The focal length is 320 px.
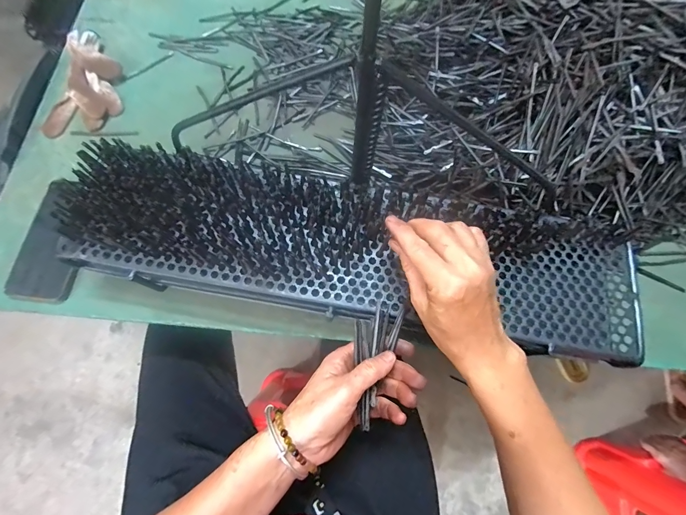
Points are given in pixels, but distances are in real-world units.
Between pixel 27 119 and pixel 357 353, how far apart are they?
59.1 cm

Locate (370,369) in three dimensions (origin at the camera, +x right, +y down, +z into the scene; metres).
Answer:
(0.024, 0.098, 0.280)

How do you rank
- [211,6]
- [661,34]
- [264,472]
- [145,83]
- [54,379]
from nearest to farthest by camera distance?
[264,472] → [661,34] → [145,83] → [211,6] → [54,379]

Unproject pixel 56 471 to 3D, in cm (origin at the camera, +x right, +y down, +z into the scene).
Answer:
(-80.6, 60.0, 90.5)

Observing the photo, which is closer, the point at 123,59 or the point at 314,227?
the point at 314,227

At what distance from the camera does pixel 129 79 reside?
1.668 ft

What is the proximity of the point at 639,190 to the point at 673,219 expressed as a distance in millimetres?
75

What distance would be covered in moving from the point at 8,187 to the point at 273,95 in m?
0.395

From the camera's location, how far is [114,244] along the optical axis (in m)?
0.341

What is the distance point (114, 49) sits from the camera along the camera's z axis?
0.531m

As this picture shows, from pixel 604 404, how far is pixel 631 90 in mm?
930

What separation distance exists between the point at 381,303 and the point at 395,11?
511mm

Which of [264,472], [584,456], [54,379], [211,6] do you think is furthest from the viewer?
[54,379]

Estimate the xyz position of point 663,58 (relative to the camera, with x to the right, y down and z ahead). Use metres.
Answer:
(0.374, -0.232, 0.376)

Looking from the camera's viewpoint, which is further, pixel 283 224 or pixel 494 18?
pixel 494 18

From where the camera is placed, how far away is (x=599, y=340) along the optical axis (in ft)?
1.028

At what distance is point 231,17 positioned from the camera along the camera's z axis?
55.7 cm

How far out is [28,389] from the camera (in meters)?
0.946

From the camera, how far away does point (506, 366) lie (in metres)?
0.247

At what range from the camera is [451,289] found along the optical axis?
232 millimetres

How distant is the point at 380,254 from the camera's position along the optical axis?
339 millimetres

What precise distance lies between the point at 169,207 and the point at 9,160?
0.358 m

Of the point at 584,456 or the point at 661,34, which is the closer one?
the point at 661,34
